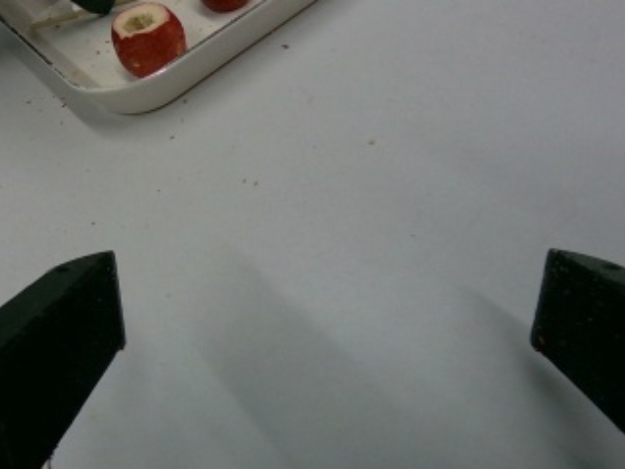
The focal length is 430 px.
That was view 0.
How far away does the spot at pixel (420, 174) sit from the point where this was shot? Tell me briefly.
Looks like 0.139 m.
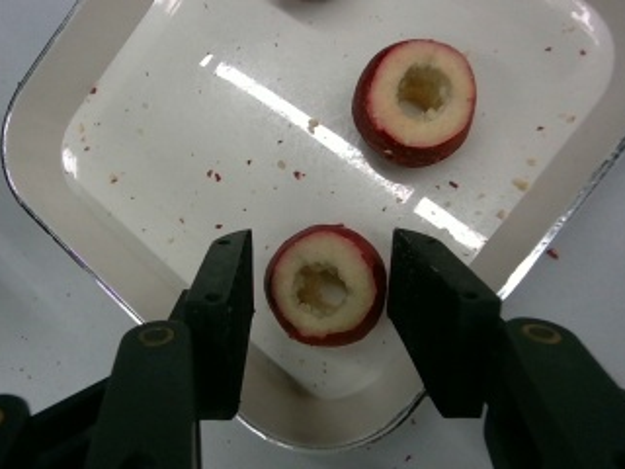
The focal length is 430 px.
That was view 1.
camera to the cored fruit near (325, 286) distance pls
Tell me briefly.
It's about 0.106 m away.
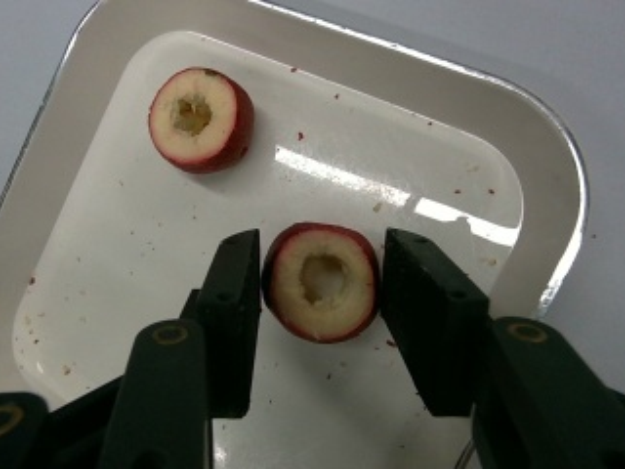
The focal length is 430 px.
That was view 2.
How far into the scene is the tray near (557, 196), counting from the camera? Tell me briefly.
About 0.100 m from the camera.
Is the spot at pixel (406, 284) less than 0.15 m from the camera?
yes
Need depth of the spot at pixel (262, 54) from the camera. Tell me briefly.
It's roughly 0.129 m from the lens.
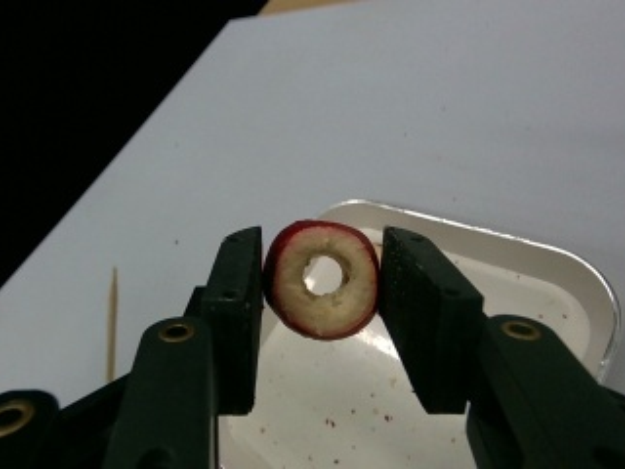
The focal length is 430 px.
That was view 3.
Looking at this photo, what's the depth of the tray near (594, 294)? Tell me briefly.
0.164 m or so.
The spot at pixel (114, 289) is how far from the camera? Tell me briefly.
Roughly 0.337 m from the viewpoint.
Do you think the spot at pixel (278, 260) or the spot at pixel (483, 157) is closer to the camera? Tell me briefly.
That would be the spot at pixel (278, 260).
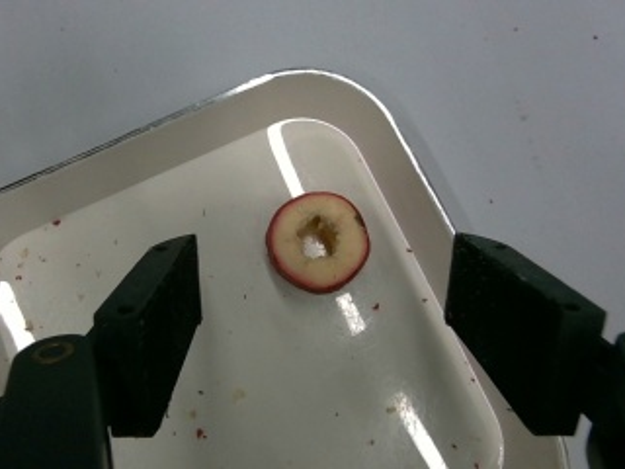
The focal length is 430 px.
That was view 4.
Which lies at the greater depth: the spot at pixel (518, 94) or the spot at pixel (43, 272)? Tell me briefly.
The spot at pixel (518, 94) lies farther out.
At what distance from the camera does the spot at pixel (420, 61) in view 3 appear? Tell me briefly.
0.311 m, roughly.
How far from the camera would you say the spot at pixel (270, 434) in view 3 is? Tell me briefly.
Roughly 0.202 m from the viewpoint.
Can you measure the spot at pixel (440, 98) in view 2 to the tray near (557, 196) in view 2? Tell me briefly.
Around 0.036 m.
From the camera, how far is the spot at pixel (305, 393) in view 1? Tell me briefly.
Estimated at 0.119 m.
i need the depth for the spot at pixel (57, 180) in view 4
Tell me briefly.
It's roughly 0.124 m from the lens.
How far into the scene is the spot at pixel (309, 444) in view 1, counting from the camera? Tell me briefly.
0.103 m from the camera.
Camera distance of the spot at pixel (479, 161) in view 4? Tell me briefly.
Estimated at 0.148 m.
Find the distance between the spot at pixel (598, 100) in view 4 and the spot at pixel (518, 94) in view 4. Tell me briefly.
My estimate is 0.028 m.
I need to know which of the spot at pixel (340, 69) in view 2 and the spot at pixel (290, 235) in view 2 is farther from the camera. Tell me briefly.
The spot at pixel (340, 69) in view 2 lies farther out.
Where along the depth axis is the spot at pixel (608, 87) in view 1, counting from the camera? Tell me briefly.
The depth is 0.113 m.
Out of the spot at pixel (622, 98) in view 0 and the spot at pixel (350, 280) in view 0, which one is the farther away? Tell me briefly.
The farther one is the spot at pixel (622, 98) in view 0.
